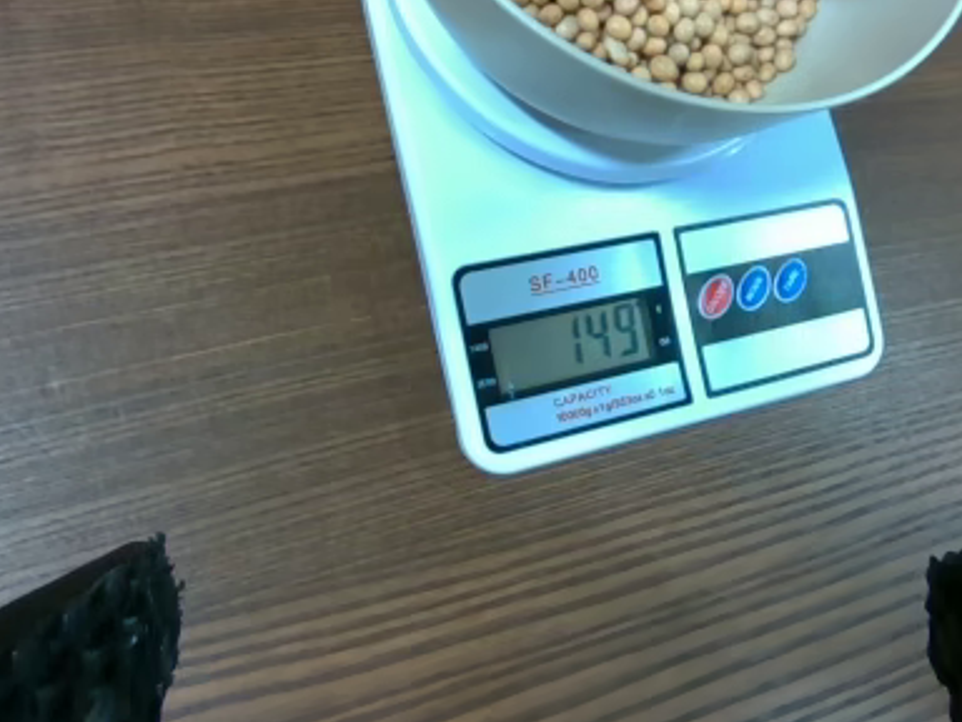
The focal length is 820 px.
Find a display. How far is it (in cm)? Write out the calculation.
Position in the image: (557, 349)
Endpoints: (497, 363), (648, 328)
Apparent span = sqrt((648 - 497)^2 + (363 - 328)^2) = 155 px
Real span ≈ 4.9 cm
Depth = focal length * real span / apparent span = 820 * 4.9 / 155 = 25.9 cm
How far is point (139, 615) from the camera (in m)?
0.087
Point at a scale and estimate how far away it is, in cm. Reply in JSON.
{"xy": [652, 294], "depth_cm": 25.7}
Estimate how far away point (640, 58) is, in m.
0.233
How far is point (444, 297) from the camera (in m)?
0.236
